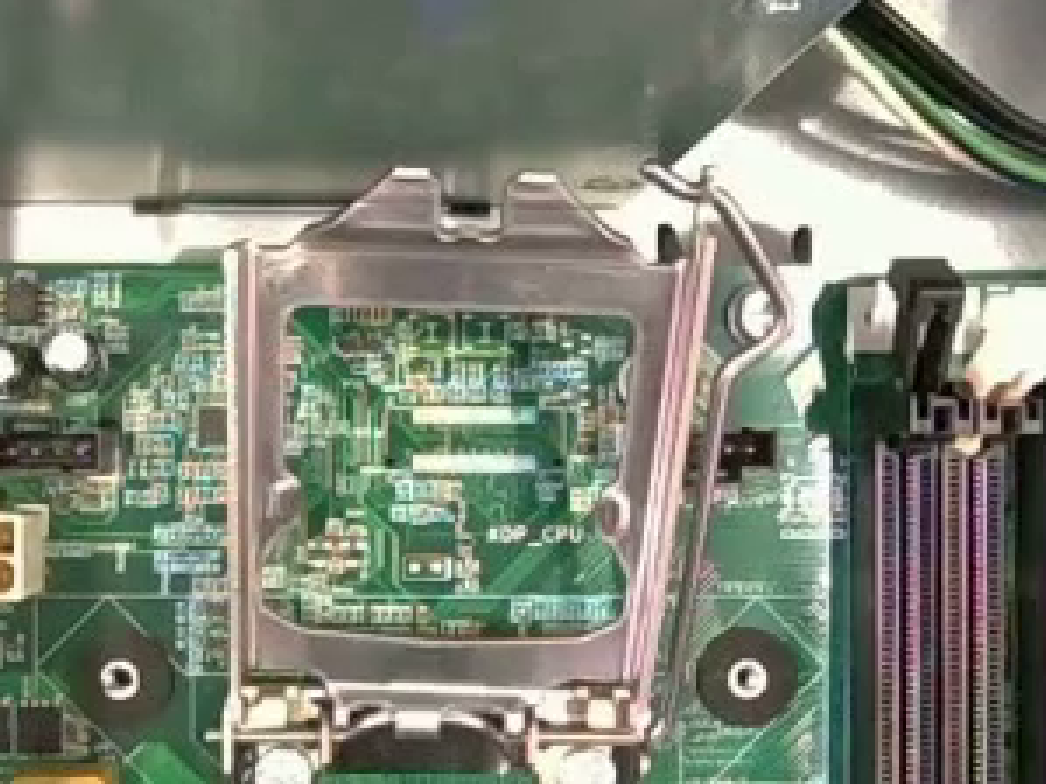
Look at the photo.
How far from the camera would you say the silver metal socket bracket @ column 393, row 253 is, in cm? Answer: 13.7 cm
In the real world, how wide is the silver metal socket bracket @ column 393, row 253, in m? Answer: 0.047 m
